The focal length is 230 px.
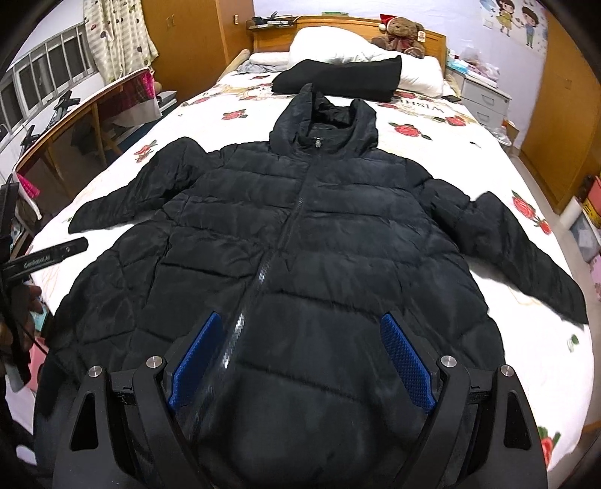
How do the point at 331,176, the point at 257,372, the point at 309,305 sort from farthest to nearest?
the point at 331,176 → the point at 309,305 → the point at 257,372

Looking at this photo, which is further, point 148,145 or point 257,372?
point 148,145

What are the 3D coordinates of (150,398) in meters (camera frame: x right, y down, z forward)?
(-0.046, 0.045, 0.050)

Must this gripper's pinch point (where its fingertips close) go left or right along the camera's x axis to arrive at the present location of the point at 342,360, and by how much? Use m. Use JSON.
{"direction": "right", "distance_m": 0.031}

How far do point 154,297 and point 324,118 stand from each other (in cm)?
56.7

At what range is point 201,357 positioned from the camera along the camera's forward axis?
0.277 feet

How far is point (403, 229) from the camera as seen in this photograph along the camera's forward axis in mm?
274

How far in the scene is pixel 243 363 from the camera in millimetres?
158

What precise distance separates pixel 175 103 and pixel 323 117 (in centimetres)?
135.7

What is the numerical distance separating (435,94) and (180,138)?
3.885 ft

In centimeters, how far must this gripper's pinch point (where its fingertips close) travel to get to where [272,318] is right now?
6.3

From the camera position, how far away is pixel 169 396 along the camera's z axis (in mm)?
56

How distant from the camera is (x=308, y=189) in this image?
1.139 ft

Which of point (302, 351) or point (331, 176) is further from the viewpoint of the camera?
point (331, 176)

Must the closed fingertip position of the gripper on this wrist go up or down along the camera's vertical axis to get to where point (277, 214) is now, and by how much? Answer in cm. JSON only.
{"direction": "up", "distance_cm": 8.7}

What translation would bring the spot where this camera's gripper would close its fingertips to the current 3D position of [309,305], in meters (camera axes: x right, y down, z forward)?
(0.008, 0.009, 0.065)

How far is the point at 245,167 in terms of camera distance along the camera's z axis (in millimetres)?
366

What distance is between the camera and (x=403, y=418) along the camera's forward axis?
0.389ft

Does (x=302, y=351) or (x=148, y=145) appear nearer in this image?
(x=302, y=351)

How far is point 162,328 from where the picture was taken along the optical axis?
178 mm

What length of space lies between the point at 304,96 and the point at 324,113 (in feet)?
0.27

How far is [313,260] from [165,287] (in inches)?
6.25

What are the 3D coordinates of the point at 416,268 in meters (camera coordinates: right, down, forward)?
(0.127, 0.017, 0.226)

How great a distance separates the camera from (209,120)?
68.7 centimetres

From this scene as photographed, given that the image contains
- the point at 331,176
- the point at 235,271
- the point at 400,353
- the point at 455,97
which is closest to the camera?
the point at 400,353

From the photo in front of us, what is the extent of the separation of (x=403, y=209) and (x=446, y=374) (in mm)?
280

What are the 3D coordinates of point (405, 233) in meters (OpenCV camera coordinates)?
(0.135, -0.024, 0.269)
